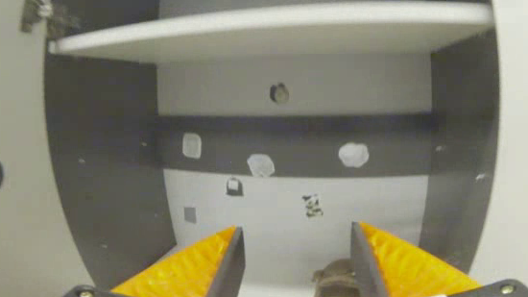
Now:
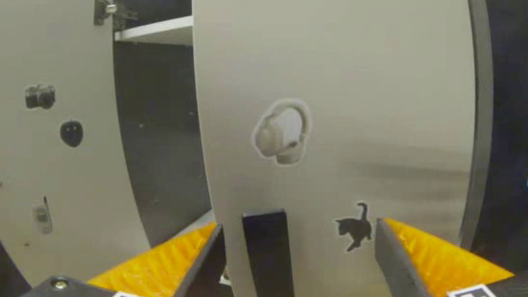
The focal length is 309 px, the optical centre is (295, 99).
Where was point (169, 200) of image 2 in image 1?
[120, 243]
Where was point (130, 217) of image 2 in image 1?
[72, 266]
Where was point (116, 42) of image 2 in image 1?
[50, 55]
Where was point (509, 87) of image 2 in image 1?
hidden
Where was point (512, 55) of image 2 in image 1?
hidden
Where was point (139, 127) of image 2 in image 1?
[77, 162]
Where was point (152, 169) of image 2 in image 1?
[94, 213]
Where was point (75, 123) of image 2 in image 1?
out of view
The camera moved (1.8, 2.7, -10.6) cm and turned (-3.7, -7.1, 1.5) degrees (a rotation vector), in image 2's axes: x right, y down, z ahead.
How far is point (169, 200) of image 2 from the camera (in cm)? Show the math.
Same point in image 1: (120, 243)
Lens distortion: too large to triangulate
Estimated depth ≈ 54.2 cm
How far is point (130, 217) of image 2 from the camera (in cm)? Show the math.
Same point in image 1: (72, 266)
Lens distortion: too large to triangulate
Estimated depth ≈ 42.8 cm
